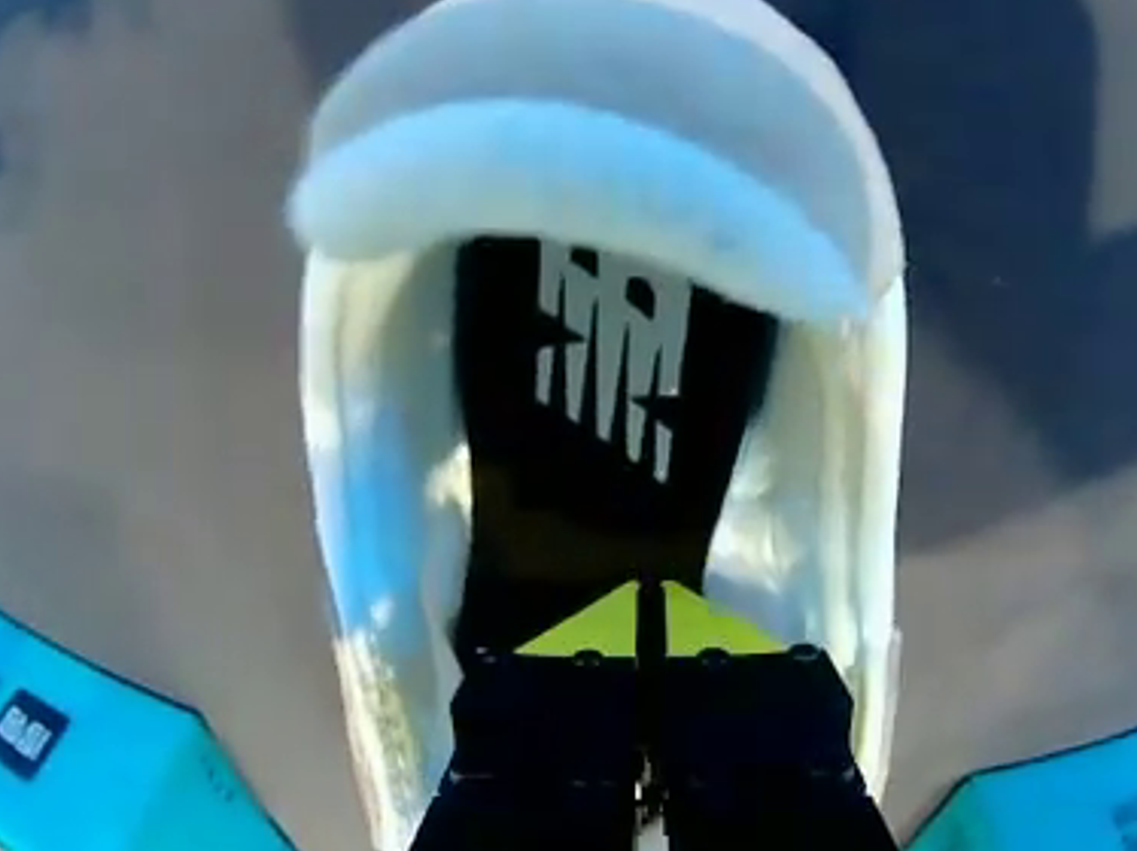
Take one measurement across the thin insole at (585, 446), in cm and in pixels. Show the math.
True size: about 5.6 cm
Endpoints: (469, 446), (740, 446)
Size in the image = 740 - 469 = 271 px
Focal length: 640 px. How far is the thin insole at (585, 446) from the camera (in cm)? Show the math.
Depth = focal length * true size / size in the image = 640 * 5.6 / 271 = 13.2 cm
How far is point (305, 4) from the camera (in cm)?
13.3
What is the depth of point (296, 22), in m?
0.14
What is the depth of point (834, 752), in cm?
6.6
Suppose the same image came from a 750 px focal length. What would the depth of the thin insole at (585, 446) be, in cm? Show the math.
Depth = focal length * true size / size in the image = 750 * 5.6 / 271 = 15.5 cm
